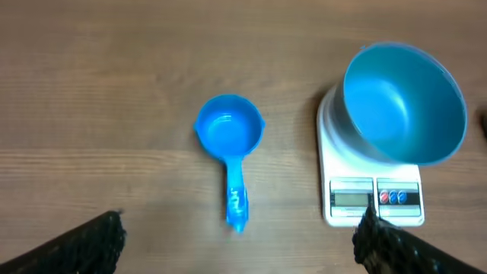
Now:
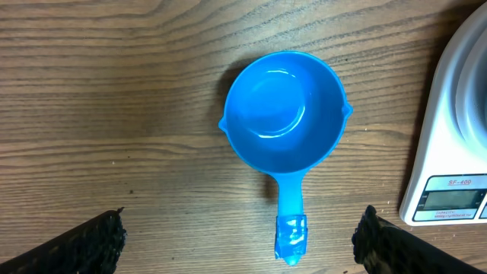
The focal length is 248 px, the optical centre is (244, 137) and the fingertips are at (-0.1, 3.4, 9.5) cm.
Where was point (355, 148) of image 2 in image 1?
[282, 164]
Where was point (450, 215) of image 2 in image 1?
[356, 212]
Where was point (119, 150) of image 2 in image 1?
[129, 157]
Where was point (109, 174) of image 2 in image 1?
[117, 174]
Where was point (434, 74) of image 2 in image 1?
[316, 120]
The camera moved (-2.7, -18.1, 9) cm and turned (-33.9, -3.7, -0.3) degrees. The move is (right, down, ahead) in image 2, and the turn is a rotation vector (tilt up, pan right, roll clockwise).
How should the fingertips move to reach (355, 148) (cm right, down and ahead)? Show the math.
In image 1: (282, 164)
Lens distortion: small
Corrected for the turn = (282, 164) rotated by (33.9, 3.7, 0.3) degrees = (305, 6)
Disparity in y = 6 - 148 = -142 px
Pixels from centre = 6 - 137 = -131 px
Depth = (focal length * move down - pixels from centre * move ahead) / disparity = (248 * (-18.1) - (-131) * 9) / (-142) = (-4488.8 - (-1179)) / (-142) = -3309.8 / (-142) = 23.3 cm
Right of the camera = (x - centre x) * depth / focal length = (355 - 244) * 23.3 / 248 = 10.4 cm
Down from the camera = (y - centre y) * depth / focal length = (148 - 137) * 23.3 / 248 = 1.0 cm
From the fingertips = (right, down, depth) - fingertips = (10.4, 1.0, 23.3) - (-0.1, 3.4, 9.5) = (10.5, -2.4, 13.8) cm
Would the fingertips close on that exact spot? no
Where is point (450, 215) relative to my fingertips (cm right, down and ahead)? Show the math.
In image 1: (356, 212)
Lens distortion: small
Corrected for the turn = (356, 212) rotated by (33.9, 3.7, 0.3) degrees = (376, 61)
Disparity in y = 61 - 215 = -154 px
Pixels from centre = 61 - 137 = -76 px
Depth = (focal length * move down - pixels from centre * move ahead) / disparity = (248 * (-18.1) - (-76) * 9) / (-154) = (-4488.8 - (-684)) / (-154) = -3804.8 / (-154) = 24.7 cm
Right of the camera ≈ 20.8 cm
Down from the camera ≈ 7.8 cm
From the fingertips = (right, down, depth) - fingertips = (20.8, 7.8, 24.7) - (-0.1, 3.4, 9.5) = (20.9, 4.4, 15.2) cm
Would the fingertips close on that exact spot? no
